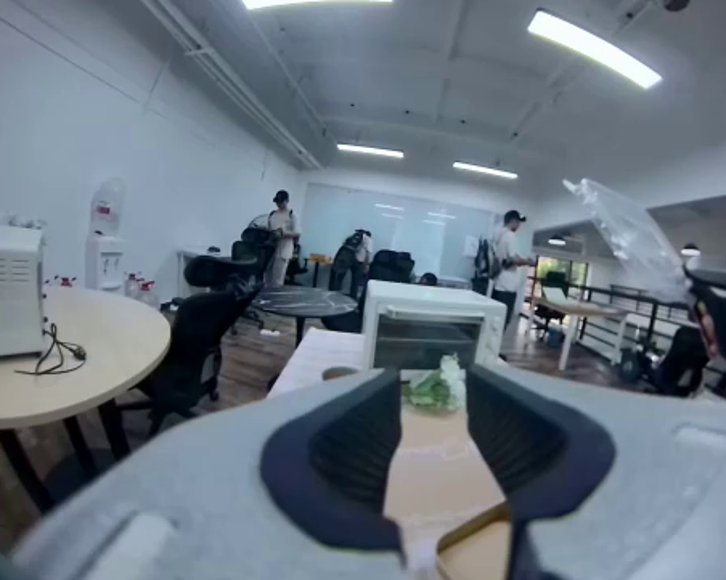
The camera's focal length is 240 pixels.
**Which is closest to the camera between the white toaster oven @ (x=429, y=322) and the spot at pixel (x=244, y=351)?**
the white toaster oven @ (x=429, y=322)

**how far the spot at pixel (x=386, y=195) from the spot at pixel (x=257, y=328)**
3.6 metres

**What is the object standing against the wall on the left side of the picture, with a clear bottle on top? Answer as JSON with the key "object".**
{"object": "water dispenser"}

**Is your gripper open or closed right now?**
Your gripper is open, with a gap between its two dark fingers.

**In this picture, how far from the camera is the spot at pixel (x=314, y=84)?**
3.3 metres

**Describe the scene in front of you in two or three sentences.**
You are in a bright, white-walled office or workshop space with a wooden-looking floor, ceiling strip lights, tables and black office chairs. A white toaster oven sits ahead of your gripper, and a bunch of something green and white is visible near the fingertips. Several people are farther back in the room, including two standing in dark caps.

